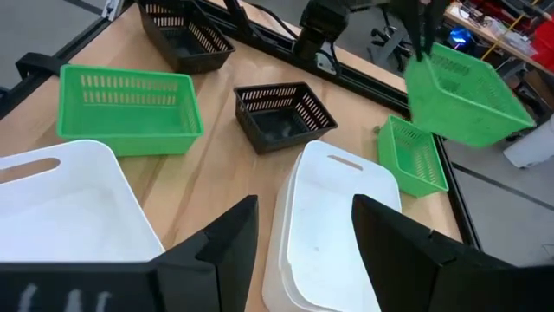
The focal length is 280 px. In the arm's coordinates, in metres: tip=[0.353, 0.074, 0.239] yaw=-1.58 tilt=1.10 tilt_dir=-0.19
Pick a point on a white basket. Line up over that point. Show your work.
White basket: pixel (74, 220)
Where the gripper would land: below the image
Gap right in the image ≈ -0.152 m
Gap up in the image ≈ 0.080 m
Image right, in the arm's axes = (cos(yaw), sin(yaw)) = (cos(-1.58), sin(-1.58)) = (-0.009, -1.000)
Image up, in the arm's axes = (-sin(yaw), cos(yaw)) = (1.000, -0.009)
Move = gap right * image right + gap up * image up = -0.152 * (-0.009, -1.000) + 0.080 * (1.000, -0.009) = (0.081, 0.151) m
Target = tip + move = (0.353, 0.074) + (0.081, 0.151) = (0.434, 0.225) m
Length of the move = sqrt(0.081^2 + 0.151^2) = 0.171 m
Already lined up (within 0.02 m)? 0.171 >= 0.02, so no
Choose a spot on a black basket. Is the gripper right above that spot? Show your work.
Black basket: pixel (283, 116)
Where the gripper would land: below the image
Gap right in the image ≈ 0.081 m
Gap up in the image ≈ 0.332 m
Image right, in the arm's axes = (cos(yaw), sin(yaw)) = (cos(-1.58), sin(-1.58)) = (-0.009, -1.000)
Image up, in the arm's axes = (-sin(yaw), cos(yaw)) = (1.000, -0.009)
Move = gap right * image right + gap up * image up = 0.081 * (-0.009, -1.000) + 0.332 * (1.000, -0.009) = (0.331, -0.084) m
Target = tip + move = (0.353, 0.074) + (0.331, -0.084) = (0.684, -0.010) m
Length of the move = sqrt(0.331^2 + (-0.084)^2) = 0.341 m
Lined up (within 0.02 m)? 0.341 >= 0.02, so no
